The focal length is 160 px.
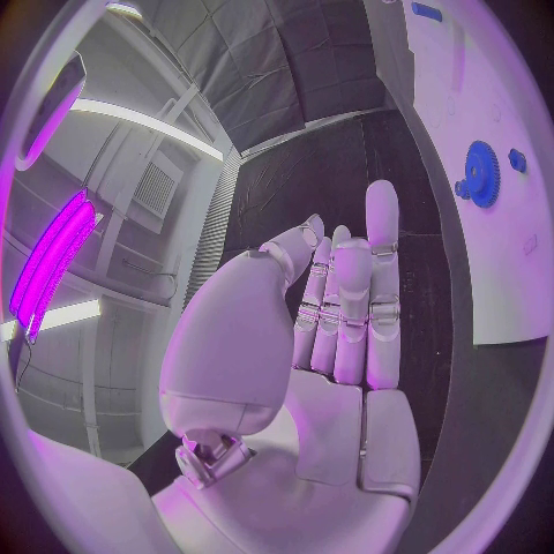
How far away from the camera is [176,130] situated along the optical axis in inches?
42.17

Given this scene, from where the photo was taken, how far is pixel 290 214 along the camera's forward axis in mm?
915

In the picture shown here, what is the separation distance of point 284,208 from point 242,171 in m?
0.726

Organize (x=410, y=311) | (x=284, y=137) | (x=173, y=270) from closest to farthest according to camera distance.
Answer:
1. (x=410, y=311)
2. (x=284, y=137)
3. (x=173, y=270)

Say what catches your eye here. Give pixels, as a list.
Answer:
- blue gear (480,172)

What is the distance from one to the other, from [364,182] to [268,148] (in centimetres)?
92.9

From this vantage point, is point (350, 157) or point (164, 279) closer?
point (350, 157)

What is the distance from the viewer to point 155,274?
1.614 metres

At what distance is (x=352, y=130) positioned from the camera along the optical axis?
0.792m

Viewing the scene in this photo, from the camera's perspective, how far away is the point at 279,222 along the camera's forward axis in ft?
3.098

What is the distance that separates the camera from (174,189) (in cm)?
168.7

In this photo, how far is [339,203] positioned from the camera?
0.754 meters

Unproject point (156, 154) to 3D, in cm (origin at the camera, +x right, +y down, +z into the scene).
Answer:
(-152.4, -123.9, 134.9)

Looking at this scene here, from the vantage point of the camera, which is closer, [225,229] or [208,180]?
[225,229]

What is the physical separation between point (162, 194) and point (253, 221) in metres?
1.477

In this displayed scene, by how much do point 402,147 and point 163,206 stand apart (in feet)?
7.902

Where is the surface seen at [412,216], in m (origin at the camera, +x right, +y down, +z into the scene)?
(0.629, -0.235, 0.556)

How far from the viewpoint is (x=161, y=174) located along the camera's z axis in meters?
1.480
